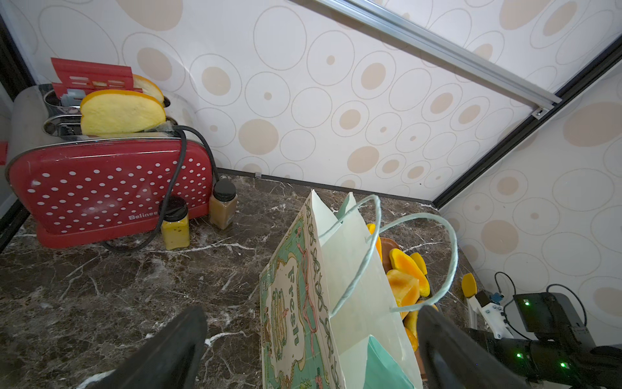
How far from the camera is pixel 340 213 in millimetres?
279

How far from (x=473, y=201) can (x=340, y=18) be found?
29.63 inches

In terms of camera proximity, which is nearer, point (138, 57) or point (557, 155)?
point (138, 57)

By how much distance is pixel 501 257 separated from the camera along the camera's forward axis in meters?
0.71

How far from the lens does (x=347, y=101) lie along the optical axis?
21.54 inches

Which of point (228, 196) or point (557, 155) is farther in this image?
point (557, 155)

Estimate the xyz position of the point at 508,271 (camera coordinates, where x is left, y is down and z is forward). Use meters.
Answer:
(-0.634, 0.229, 0.687)

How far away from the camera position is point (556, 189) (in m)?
0.61

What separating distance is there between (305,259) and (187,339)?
0.19 m

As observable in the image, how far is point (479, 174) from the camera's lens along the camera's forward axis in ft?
2.57

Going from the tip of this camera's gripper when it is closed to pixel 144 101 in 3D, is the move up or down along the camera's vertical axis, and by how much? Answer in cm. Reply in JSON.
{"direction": "up", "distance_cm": 18.2}

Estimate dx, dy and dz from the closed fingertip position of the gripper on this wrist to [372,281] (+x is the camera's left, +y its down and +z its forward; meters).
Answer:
(-0.069, 0.037, 0.139)

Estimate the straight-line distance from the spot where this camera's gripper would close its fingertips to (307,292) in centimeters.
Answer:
15.6

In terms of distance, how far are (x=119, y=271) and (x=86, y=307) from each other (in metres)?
0.06

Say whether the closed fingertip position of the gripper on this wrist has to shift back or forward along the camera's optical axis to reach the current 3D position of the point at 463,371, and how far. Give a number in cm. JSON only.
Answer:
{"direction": "back", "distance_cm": 2.7}

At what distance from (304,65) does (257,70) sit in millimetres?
102

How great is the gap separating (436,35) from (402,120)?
0.21 m

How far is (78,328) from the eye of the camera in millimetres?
318

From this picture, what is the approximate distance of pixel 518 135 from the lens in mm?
677

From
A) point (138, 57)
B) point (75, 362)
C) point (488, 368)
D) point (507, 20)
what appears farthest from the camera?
point (507, 20)

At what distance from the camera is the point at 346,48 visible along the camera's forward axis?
18.08 inches

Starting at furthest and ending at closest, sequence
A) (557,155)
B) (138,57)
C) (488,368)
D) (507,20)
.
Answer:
1. (557,155)
2. (507,20)
3. (138,57)
4. (488,368)

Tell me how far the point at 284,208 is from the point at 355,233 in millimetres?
352

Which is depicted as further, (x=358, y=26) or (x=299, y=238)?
(x=358, y=26)

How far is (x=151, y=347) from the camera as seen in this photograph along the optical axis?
0.228 ft

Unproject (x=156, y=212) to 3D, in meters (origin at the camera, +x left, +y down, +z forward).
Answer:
(0.285, 0.032, 0.408)

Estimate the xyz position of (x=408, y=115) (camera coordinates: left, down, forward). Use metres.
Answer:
(-0.280, -0.205, 0.605)
